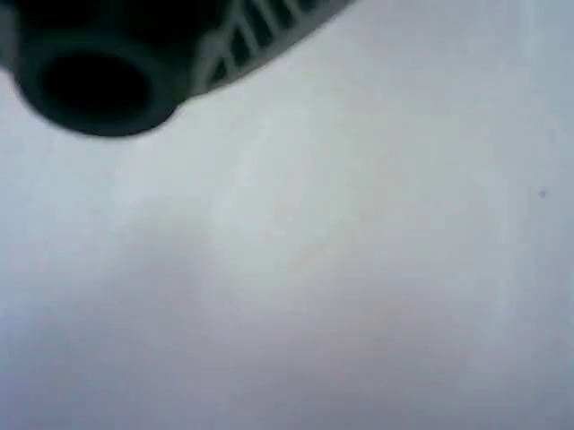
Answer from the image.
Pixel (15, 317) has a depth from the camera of 198 mm.
